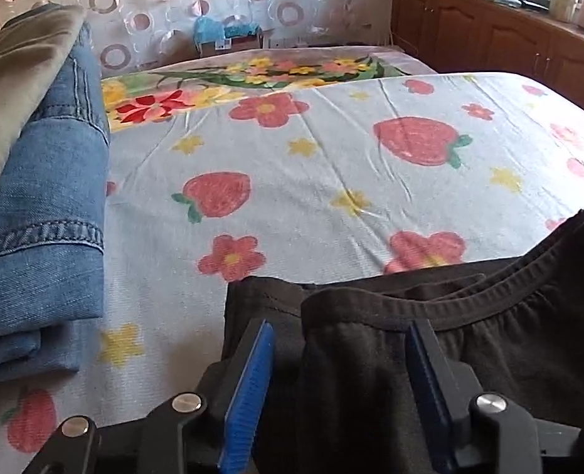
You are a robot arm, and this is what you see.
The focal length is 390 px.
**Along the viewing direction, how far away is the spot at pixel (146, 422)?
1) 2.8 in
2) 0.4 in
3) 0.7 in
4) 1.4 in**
1

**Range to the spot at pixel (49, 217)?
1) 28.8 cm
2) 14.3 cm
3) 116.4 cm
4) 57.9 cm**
2

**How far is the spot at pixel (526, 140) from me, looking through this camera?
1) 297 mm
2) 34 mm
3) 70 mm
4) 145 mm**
1

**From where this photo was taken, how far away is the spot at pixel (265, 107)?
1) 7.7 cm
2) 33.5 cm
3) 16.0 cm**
2

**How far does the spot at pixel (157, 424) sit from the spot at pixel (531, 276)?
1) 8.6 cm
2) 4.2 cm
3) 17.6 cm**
3

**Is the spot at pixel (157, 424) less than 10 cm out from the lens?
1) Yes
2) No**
1

